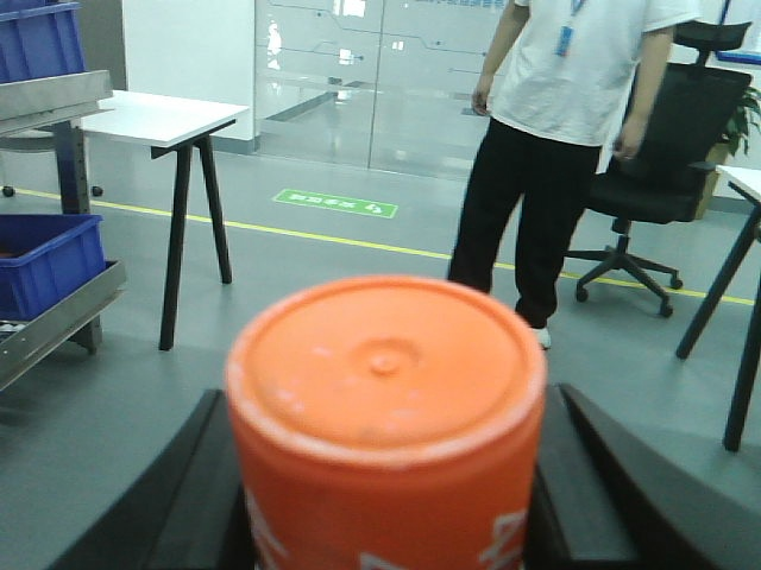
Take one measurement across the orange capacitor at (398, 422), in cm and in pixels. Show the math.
Actual size ≈ 4.0 cm
Edge pixels: (231, 422), (541, 422)
Apparent size = 541 - 231 = 310 px
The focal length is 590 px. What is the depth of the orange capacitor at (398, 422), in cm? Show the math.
Distance from the camera = focal length * actual size / apparent size = 590 * 4.0 / 310 = 7.6 cm
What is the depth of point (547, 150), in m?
1.843
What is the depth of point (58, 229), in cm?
160.7
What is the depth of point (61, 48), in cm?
131.0
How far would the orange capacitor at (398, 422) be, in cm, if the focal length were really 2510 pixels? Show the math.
Distance from the camera = focal length * actual size / apparent size = 2510 * 4.0 / 310 = 32.4 cm
